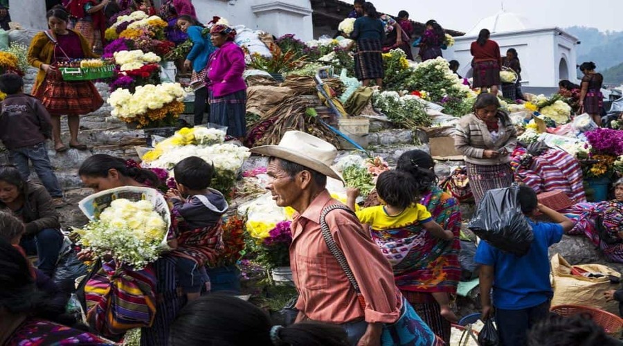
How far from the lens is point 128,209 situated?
3.14 meters

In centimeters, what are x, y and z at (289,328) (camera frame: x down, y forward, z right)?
(49, 195, -7)

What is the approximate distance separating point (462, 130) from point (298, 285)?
3600mm

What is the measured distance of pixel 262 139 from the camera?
8.70 meters

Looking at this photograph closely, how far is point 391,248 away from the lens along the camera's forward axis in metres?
3.89

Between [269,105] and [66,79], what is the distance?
3.14 meters

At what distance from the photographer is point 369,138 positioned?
9.56m

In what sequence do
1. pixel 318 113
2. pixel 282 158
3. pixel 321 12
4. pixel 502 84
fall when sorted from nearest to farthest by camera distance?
pixel 282 158 → pixel 318 113 → pixel 502 84 → pixel 321 12

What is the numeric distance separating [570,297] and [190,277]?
11.8 ft

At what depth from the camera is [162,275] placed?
3.31 meters

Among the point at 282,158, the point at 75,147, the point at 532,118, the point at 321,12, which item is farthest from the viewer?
the point at 321,12

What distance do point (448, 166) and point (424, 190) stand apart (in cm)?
497

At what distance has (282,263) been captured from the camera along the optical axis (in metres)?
4.94

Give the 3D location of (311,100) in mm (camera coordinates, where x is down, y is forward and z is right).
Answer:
(-1126, 9664, 5)

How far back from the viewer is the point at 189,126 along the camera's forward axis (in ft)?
28.7

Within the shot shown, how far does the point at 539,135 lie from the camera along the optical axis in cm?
872

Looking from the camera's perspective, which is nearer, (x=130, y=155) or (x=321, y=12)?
(x=130, y=155)

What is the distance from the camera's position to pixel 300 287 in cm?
271

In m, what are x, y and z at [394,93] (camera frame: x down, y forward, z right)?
(-1.44, 11.19, 1.50)

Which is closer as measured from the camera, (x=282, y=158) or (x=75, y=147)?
(x=282, y=158)

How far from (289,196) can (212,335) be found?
99 centimetres

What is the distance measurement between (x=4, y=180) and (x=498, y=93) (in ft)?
41.0

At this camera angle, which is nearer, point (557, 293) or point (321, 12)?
point (557, 293)
